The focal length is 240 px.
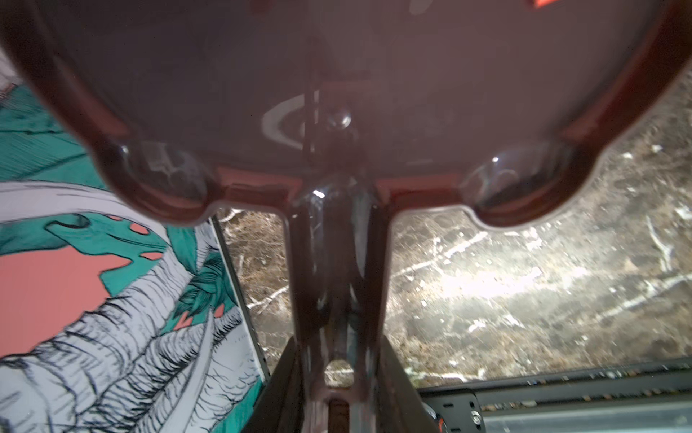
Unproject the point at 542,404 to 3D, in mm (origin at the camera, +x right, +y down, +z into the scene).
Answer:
(306, 275, 366)

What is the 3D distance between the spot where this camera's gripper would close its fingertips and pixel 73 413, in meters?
0.374

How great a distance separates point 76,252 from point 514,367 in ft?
2.058

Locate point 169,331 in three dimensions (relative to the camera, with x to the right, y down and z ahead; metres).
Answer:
(-0.269, 0.181, 0.384)

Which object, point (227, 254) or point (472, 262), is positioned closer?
point (472, 262)

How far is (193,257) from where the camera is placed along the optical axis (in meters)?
0.461

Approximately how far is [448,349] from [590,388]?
0.190 metres

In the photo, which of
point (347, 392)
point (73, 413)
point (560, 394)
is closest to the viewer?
point (347, 392)

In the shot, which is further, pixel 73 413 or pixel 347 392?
pixel 73 413

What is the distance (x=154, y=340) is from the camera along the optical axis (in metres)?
0.360

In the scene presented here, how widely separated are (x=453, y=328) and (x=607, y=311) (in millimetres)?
197

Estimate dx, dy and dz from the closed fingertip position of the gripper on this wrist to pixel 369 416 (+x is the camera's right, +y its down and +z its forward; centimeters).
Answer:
(0.8, -0.4, -3.5)

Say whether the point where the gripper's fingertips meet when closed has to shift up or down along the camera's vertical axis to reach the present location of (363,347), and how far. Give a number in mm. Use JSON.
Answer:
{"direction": "up", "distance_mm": 21}

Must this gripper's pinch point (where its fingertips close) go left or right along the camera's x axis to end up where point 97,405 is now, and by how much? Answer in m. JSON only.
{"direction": "left", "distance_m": 0.284}

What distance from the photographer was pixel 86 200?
33.2cm

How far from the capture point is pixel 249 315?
1.558ft

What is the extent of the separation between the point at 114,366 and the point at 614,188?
2.220ft

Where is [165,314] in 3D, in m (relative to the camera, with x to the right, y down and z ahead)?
(-0.276, 0.155, 0.386)

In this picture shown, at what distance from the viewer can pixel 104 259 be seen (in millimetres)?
332

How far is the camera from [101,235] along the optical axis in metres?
0.338

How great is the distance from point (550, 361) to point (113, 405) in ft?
1.938

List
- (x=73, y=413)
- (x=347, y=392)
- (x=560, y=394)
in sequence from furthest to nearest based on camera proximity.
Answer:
1. (x=560, y=394)
2. (x=73, y=413)
3. (x=347, y=392)

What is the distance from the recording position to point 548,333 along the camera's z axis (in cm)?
35.1

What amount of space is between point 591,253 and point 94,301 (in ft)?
2.147

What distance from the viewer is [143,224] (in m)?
0.394

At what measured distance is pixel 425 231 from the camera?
374 millimetres

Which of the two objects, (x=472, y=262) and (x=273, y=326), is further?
(x=273, y=326)
